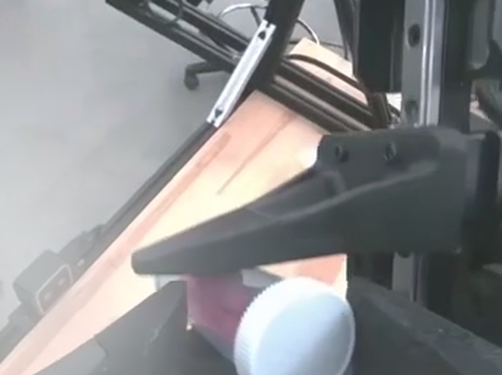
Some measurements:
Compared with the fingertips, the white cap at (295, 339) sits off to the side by 0.004 m to the right.
